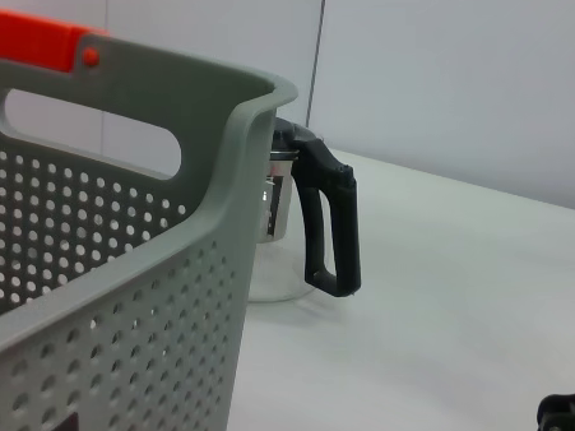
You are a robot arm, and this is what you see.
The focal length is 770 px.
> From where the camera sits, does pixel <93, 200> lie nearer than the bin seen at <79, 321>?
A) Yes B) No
B) No
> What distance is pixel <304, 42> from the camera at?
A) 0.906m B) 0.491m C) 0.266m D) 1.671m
A) 0.906m
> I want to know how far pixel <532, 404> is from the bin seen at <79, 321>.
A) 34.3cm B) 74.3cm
A) 34.3cm
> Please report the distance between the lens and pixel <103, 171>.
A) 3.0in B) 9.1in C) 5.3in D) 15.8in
D) 15.8in
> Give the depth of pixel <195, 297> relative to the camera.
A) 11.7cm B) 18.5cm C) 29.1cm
C) 29.1cm
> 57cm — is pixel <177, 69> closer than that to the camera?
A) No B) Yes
B) Yes
